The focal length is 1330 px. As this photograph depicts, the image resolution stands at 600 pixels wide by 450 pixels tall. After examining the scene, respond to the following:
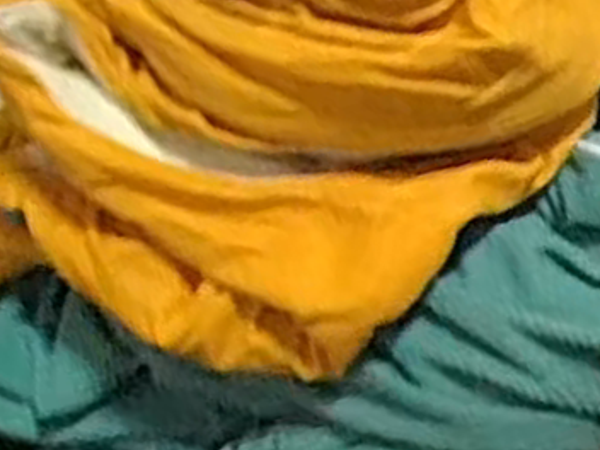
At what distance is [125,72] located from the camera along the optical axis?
0.354 metres

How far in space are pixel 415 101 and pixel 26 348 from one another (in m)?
0.153

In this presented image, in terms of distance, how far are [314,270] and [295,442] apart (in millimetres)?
60

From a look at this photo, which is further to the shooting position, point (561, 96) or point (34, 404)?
point (34, 404)

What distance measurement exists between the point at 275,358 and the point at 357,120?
0.066 meters

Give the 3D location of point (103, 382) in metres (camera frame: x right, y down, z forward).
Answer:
(-0.057, 0.046, 0.389)

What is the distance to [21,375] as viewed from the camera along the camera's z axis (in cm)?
39.5

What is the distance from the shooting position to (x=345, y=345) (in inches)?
12.75

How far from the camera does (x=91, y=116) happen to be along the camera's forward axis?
0.345m

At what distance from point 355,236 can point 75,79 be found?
90 mm

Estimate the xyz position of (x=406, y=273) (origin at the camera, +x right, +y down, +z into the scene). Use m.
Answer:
(0.026, 0.012, 0.319)

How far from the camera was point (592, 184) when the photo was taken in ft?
1.085

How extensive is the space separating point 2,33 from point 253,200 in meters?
0.078

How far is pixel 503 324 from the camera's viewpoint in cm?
33.0

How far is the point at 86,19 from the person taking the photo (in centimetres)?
35.8

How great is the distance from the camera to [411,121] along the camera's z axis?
1.024ft

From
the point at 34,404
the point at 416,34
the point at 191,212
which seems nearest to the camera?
the point at 416,34

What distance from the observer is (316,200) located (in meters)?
0.325

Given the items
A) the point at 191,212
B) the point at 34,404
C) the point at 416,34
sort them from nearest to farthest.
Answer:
the point at 416,34 → the point at 191,212 → the point at 34,404

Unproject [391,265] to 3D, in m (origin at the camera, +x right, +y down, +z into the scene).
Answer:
(0.022, 0.010, 0.317)

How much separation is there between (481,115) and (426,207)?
0.084ft

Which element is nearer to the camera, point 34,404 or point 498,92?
point 498,92
